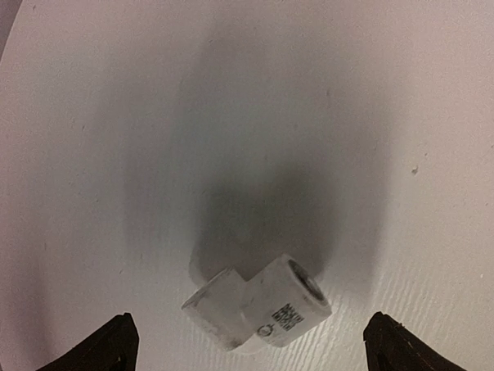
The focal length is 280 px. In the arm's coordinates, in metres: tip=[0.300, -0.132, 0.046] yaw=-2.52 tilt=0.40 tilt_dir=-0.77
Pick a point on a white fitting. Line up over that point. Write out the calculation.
White fitting: pixel (271, 309)
Going straight down, the gripper lands at: (258, 312)
Offset right in the image ≈ 0.006 m
Offset up in the image ≈ 0.002 m
Image right, in the arm's axes = (cos(yaw), sin(yaw)) = (cos(-2.52), sin(-2.52)) = (-0.813, -0.582)
Image up, in the arm's axes = (-sin(yaw), cos(yaw)) = (0.582, -0.813)
Move = offset right × image right + offset up × image up = 0.006 × (-0.813, -0.582) + 0.002 × (0.582, -0.813) = (-0.004, -0.005) m
New position = tip + move = (0.300, -0.132) + (-0.004, -0.005) = (0.296, -0.137) m
Length of the move = √((-0.004)² + (-0.005)²) = 0.006 m
Lined up before moving (within 0.02 m)? 0.006 < 0.02, so yes
